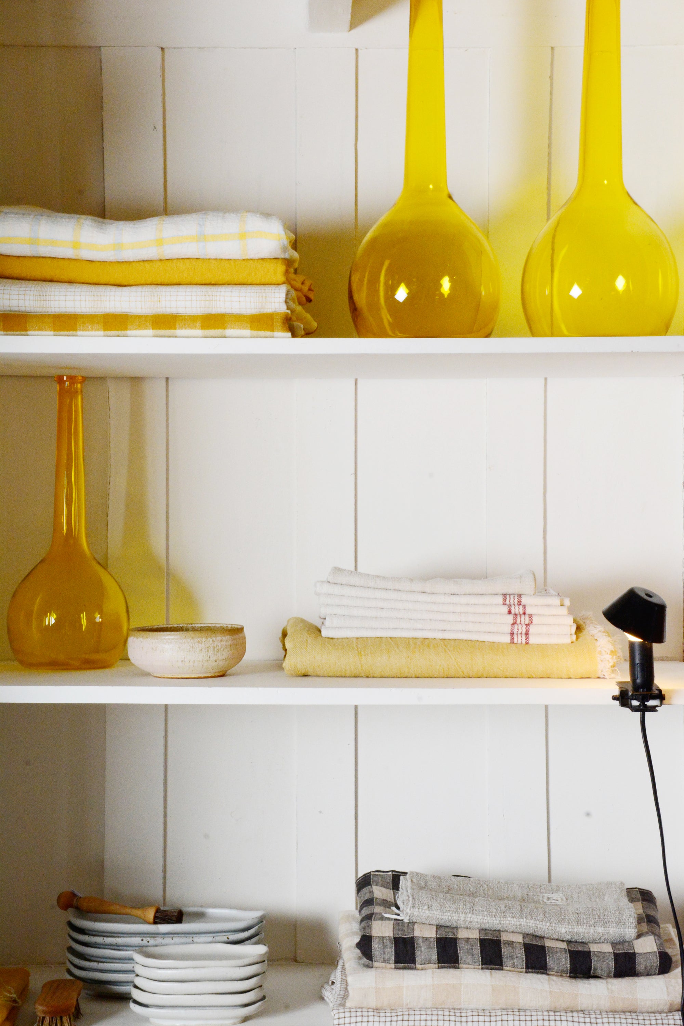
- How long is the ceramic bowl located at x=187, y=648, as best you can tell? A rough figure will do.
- Roughly 12cm.
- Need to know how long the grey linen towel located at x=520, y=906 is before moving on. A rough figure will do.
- Roughly 26cm.
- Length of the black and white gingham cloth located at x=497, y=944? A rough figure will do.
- Roughly 33cm.
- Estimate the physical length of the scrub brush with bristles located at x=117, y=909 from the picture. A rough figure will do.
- Roughly 14cm.
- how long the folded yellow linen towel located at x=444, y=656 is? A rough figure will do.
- Roughly 36cm.
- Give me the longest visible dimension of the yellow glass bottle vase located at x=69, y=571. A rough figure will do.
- Roughly 33cm.
